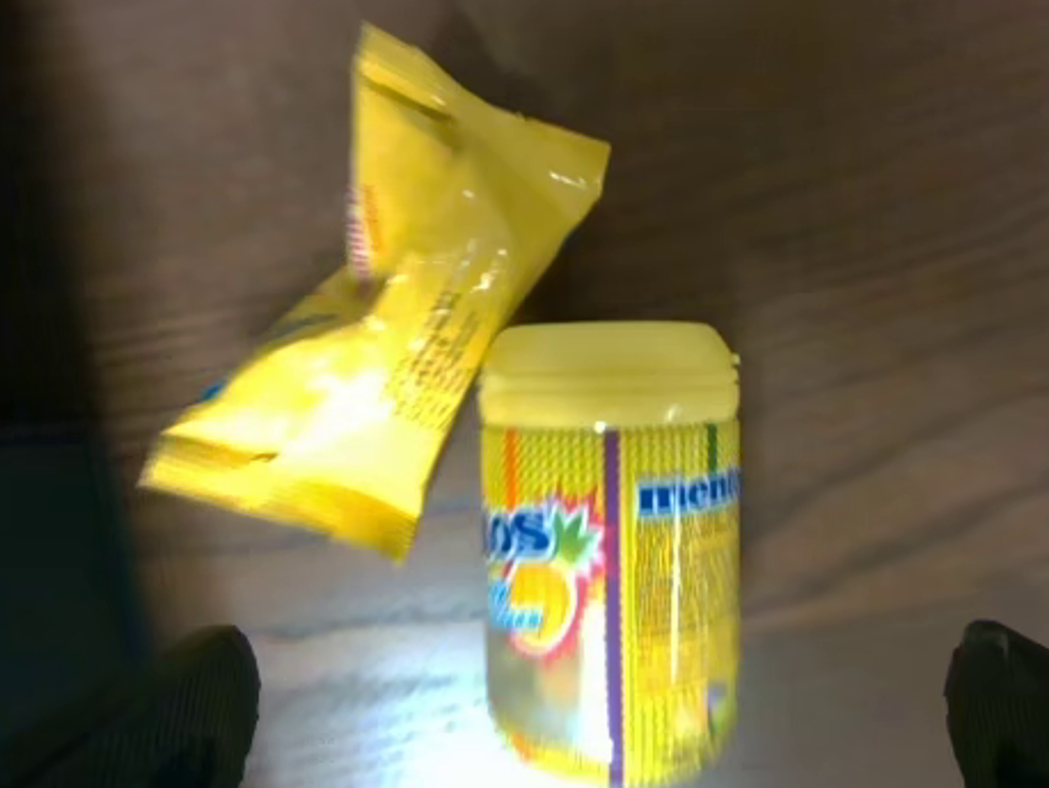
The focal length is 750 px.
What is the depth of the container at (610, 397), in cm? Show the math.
Actual size: about 5.1 cm
Opposite edges: (486, 560), (736, 552)
Size in the image = sqrt((736 - 486)^2 + (560 - 552)^2) = 250 px
Distance = focal length * actual size / size in the image = 750 * 5.1 / 250 = 15.3 cm
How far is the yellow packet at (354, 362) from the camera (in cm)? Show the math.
Actual size: about 10.6 cm
Opposite edges: (276, 519), (485, 104)
Size in the image = sqrt((485 - 276)^2 + (519 - 104)^2) = 465 px
Distance = focal length * actual size / size in the image = 750 * 10.6 / 465 = 17.1 cm
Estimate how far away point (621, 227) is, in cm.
19.2
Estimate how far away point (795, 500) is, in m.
0.197
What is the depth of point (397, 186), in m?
0.164
